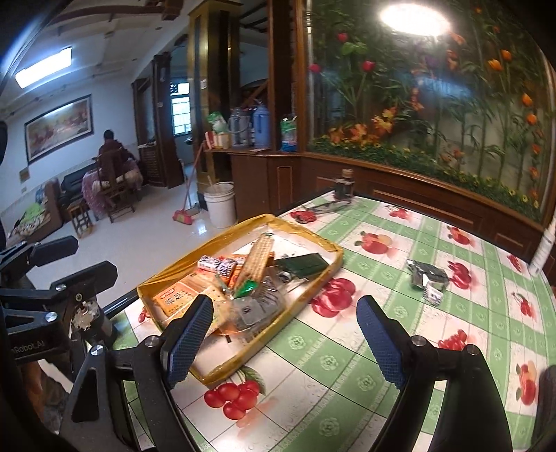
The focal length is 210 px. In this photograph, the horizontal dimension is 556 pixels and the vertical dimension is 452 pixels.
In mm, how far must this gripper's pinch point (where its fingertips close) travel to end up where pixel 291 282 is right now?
190

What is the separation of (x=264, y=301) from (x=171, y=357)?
17.1 cm

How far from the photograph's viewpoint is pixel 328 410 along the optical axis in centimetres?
16.6

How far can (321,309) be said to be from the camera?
288mm

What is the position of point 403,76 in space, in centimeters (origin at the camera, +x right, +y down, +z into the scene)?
(67.7, -92.3, 79.9)

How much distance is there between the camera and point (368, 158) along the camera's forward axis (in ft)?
3.90

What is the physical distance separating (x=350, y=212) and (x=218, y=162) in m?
1.81

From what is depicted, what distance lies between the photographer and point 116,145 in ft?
6.44

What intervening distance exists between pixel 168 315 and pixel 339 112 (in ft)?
4.73

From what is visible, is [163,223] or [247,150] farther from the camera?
[163,223]

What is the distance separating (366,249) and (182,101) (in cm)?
571.7

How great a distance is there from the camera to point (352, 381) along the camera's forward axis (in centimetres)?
19.4

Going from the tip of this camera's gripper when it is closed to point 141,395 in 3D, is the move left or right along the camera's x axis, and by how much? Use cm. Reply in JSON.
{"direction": "left", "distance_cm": 4.6}

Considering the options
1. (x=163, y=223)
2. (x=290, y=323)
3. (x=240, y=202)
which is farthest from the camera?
(x=163, y=223)

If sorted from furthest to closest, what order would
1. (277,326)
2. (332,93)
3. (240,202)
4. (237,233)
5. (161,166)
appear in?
1. (161,166)
2. (240,202)
3. (332,93)
4. (237,233)
5. (277,326)

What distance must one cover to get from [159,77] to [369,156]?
11.499 feet

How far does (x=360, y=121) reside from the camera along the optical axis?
112.0 centimetres

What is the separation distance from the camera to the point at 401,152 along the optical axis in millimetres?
1081

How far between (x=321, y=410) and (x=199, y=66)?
2.50 metres

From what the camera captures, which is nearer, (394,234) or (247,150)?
(394,234)

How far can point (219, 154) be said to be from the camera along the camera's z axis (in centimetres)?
194.8

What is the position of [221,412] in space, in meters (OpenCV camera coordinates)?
(-0.065, 0.182, 0.164)

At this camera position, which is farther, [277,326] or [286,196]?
[286,196]

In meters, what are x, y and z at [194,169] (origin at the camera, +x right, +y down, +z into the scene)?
(-0.945, -0.744, 2.038)

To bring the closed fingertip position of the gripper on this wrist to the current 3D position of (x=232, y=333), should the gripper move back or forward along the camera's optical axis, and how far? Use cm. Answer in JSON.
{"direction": "forward", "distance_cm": 9.2}

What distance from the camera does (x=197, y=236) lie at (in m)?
1.92

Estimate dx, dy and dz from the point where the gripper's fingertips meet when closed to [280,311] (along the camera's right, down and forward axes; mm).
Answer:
(-5, 49, 115)
